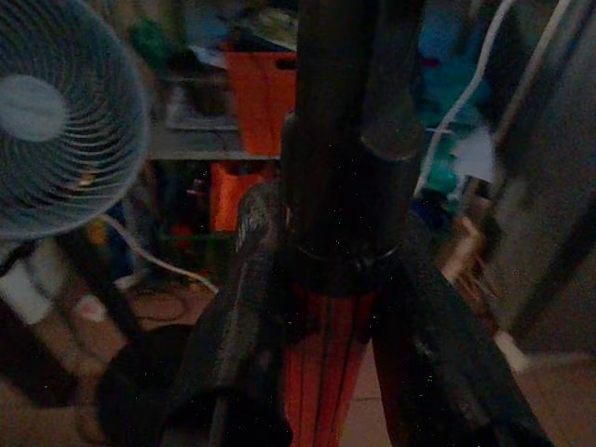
the red handle @ 327,358 to the spot at 338,208 dist	42 millimetres
closer one (the red handle @ 327,358, the spot at 486,116)	the red handle @ 327,358
estimated depth of the spot at 338,208	59 millimetres
dist the spot at 83,157 to the spot at 486,116	870 millimetres
range delta the spot at 514,248 minus the spot at 582,31	200 millimetres
the spot at 76,50 observed depth	379 millimetres
the spot at 65,352 observed depth	959 millimetres
